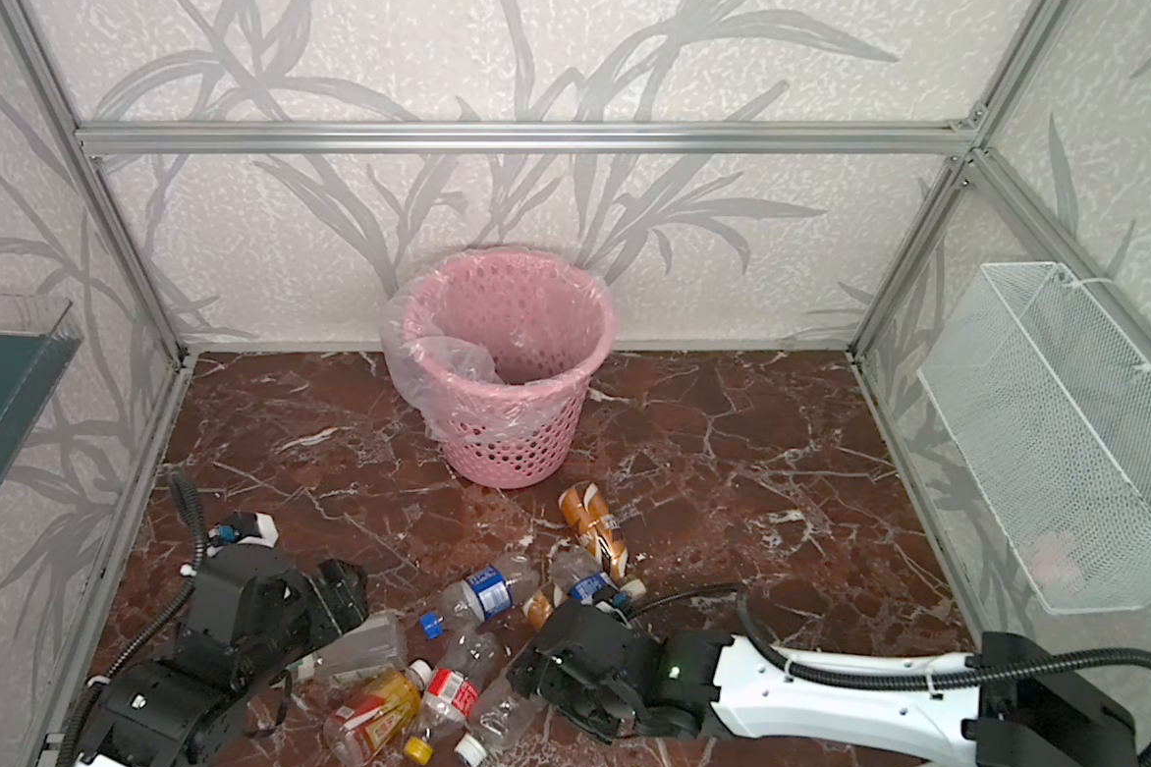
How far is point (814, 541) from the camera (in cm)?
100.6
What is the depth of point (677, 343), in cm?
128.4
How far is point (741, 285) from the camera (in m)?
1.205
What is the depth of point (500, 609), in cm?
90.1
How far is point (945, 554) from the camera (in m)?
1.043
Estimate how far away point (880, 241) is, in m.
1.134
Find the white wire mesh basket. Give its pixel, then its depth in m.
(1068, 483), 0.817 m
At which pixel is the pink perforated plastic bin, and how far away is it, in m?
(502, 347), 1.110 m
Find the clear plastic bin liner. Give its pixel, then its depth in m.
(476, 339), 1.087 m
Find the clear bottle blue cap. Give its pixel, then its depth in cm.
(491, 591), 89.4 cm
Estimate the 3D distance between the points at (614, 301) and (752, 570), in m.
0.493
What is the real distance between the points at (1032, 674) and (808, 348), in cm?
91.8
